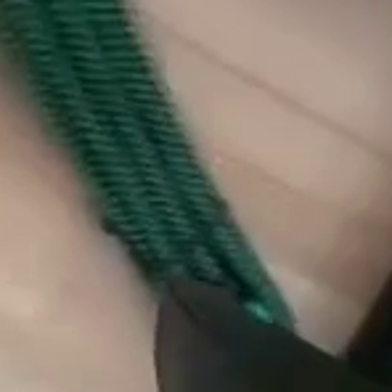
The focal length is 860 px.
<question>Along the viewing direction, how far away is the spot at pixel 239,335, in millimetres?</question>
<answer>93 mm</answer>
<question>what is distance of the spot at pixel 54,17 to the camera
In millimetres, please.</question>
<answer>154 mm</answer>
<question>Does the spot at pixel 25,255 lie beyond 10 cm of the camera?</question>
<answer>yes</answer>
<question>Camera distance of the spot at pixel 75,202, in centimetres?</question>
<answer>17.8 cm</answer>
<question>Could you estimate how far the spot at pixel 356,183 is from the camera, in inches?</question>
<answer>8.2 in</answer>
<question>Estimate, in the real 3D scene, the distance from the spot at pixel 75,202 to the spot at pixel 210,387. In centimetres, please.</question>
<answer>9.1 cm</answer>
